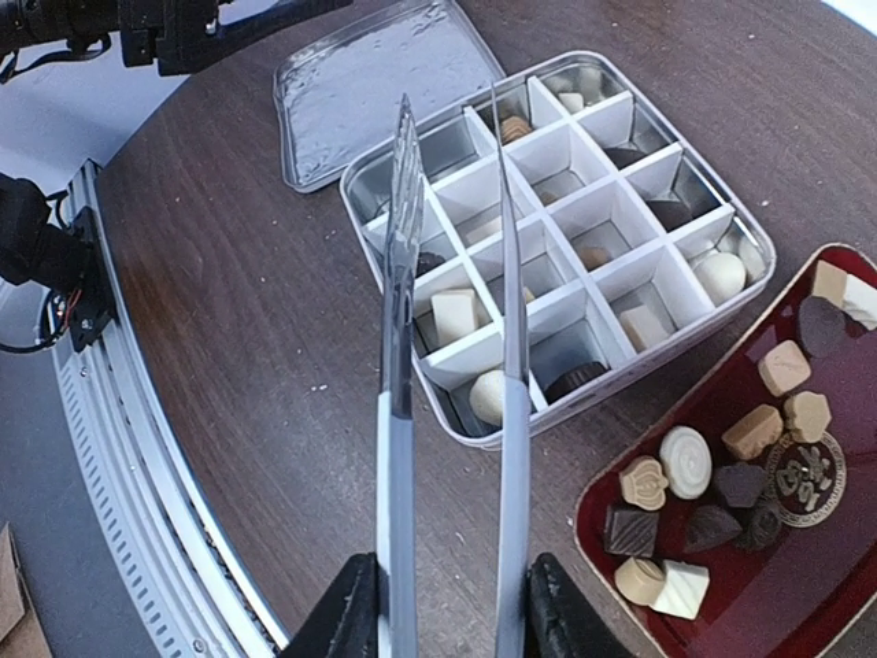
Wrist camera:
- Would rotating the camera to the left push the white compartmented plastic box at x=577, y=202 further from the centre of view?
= yes
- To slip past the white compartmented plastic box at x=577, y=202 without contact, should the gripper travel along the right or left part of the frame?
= left
